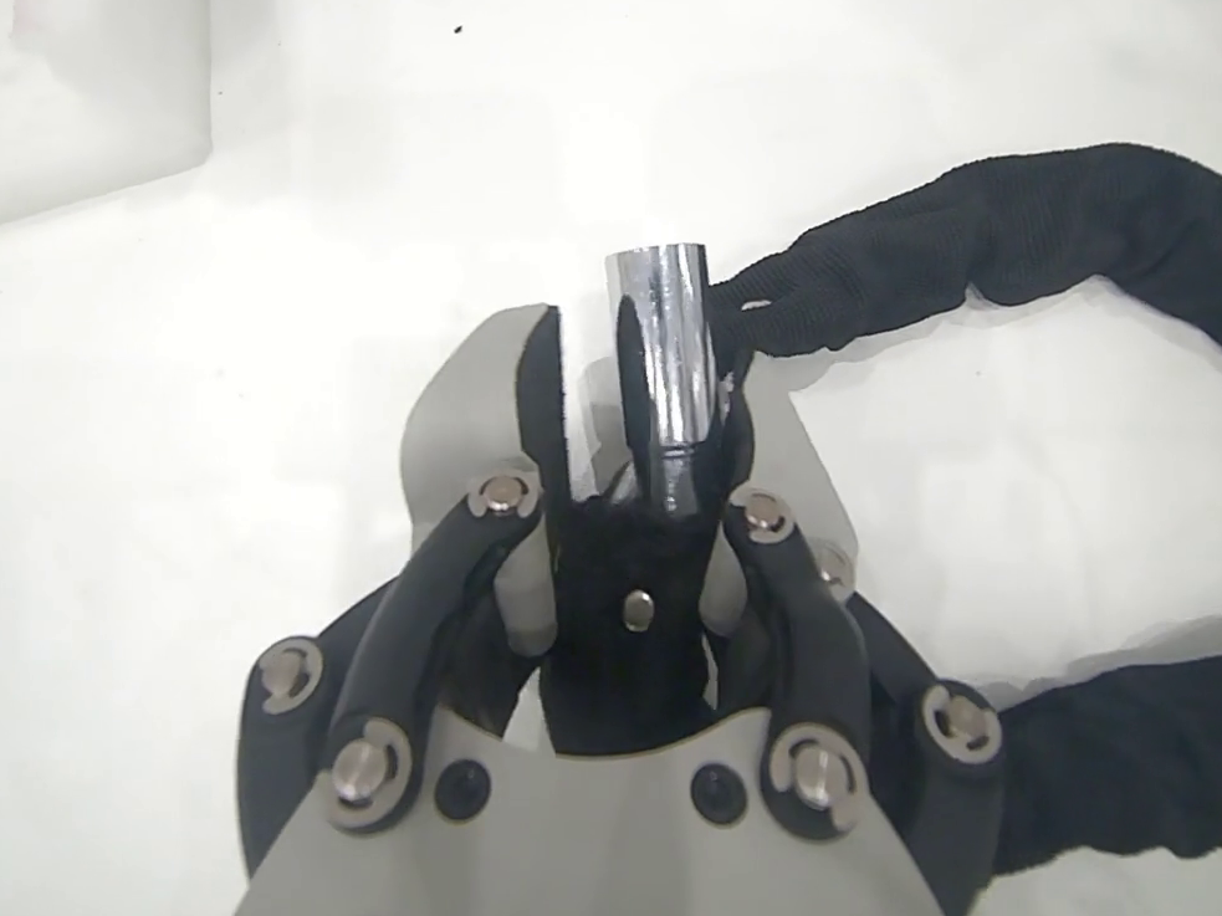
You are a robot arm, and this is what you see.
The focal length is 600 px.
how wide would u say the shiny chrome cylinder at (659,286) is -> approximately 18mm
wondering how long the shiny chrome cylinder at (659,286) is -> approximately 48mm
